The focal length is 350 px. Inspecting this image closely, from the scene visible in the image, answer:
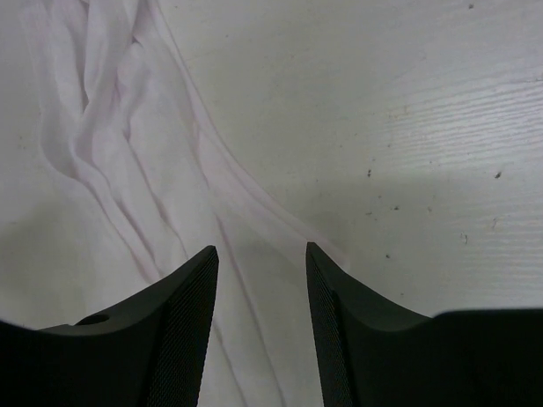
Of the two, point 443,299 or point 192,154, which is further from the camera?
point 192,154

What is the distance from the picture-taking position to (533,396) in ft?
0.094

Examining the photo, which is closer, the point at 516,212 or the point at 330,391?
the point at 330,391

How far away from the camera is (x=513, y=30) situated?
0.137 m

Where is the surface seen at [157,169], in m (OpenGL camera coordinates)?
(-0.072, 0.021, -0.217)

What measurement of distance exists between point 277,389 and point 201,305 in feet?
0.352

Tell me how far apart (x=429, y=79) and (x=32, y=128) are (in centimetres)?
28.0

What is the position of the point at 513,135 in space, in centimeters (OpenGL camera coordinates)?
(9.9, 2.8, -13.9)

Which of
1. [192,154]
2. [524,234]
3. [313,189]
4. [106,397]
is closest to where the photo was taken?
[106,397]

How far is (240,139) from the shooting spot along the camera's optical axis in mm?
191

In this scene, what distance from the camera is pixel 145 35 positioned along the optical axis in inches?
8.40

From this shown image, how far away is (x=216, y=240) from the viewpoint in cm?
20.3

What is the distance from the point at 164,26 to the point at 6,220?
216 mm

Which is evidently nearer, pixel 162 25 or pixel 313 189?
pixel 313 189

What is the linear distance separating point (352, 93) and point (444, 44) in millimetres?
43

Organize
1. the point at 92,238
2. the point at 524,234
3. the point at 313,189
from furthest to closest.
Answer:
the point at 92,238
the point at 313,189
the point at 524,234

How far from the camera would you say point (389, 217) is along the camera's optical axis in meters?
0.162

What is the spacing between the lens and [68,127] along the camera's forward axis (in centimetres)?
24.8

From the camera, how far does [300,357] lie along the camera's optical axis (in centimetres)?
18.6

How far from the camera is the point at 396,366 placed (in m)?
0.050

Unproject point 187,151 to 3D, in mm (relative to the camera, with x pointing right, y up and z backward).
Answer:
(-50, 31, -206)

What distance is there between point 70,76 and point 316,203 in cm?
20.0

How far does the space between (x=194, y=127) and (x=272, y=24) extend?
0.070 metres
